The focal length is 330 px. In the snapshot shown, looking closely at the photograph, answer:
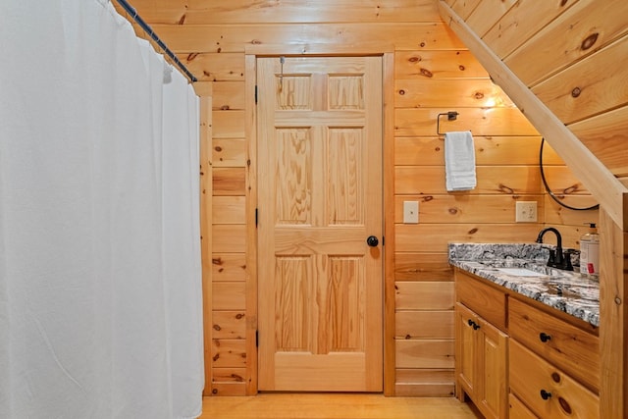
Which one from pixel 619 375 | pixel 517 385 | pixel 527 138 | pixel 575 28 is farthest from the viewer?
pixel 527 138

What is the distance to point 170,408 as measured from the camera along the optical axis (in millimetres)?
1167

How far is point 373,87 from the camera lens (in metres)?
2.00

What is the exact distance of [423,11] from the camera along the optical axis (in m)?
1.98

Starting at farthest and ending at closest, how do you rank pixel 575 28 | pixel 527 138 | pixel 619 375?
pixel 527 138, pixel 575 28, pixel 619 375

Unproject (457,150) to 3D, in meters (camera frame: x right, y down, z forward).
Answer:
(0.85, -0.35, 1.94)

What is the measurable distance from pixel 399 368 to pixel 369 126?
150cm

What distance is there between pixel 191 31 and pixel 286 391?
229cm

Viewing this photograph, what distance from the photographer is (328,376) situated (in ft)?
6.61

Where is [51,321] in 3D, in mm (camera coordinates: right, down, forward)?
(-602, 257, 749)

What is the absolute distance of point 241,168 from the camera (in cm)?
202

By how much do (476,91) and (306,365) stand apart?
197 centimetres

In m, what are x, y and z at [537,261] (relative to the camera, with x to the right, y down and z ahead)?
(1.28, 0.30, 1.88)

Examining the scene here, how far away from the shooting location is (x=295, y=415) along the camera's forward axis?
183 centimetres

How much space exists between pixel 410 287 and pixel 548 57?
4.40ft

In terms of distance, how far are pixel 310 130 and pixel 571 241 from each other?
157 cm

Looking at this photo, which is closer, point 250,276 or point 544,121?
point 544,121

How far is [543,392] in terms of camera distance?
119 cm

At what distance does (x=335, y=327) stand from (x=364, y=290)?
29 cm

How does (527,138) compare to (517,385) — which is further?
(527,138)

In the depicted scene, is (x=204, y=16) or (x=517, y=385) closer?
(x=517, y=385)

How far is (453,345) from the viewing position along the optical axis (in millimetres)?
1997

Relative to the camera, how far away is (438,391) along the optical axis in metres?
1.98
